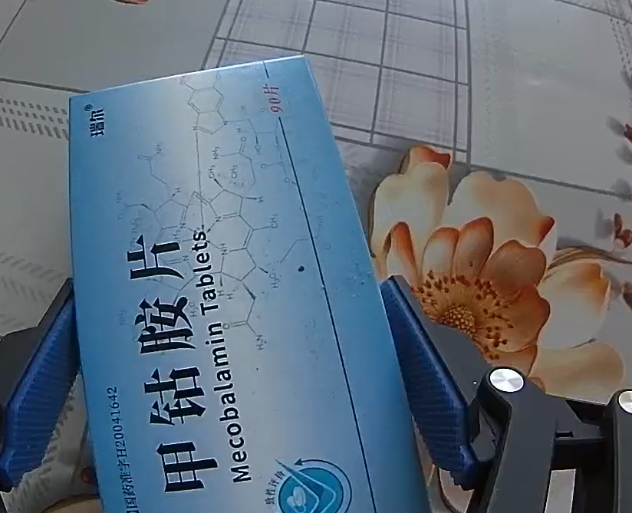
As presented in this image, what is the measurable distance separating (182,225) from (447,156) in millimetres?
91

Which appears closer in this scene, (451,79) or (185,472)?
(185,472)

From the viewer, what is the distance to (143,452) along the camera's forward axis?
84 mm

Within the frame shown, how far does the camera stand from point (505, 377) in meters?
0.085

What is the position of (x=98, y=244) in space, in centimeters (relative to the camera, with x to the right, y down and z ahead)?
(-4.7, -0.1, 9.4)

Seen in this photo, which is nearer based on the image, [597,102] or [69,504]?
[69,504]

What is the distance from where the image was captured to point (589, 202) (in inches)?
5.72

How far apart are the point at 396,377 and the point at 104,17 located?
0.540 feet

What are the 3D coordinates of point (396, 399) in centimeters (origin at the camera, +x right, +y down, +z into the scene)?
(1.7, 2.9, 9.3)

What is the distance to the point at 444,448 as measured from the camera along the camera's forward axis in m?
0.082

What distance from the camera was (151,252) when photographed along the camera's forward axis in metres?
0.094

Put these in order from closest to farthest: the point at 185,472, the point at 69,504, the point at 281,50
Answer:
the point at 185,472 → the point at 69,504 → the point at 281,50

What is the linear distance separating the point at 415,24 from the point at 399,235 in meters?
0.083

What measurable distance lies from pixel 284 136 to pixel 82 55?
0.102 meters

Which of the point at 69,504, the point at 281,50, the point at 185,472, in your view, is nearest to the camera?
the point at 185,472

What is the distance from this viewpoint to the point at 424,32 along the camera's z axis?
15.9 centimetres

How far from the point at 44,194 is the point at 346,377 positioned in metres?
0.113

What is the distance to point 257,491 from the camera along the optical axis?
0.085 meters

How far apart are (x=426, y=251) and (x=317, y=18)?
9.3 centimetres

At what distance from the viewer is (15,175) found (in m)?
0.136

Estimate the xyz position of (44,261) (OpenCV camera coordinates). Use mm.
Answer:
(-84, 4, 130)

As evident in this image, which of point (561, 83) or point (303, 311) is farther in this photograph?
point (561, 83)

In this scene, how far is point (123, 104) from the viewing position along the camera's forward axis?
0.104 meters
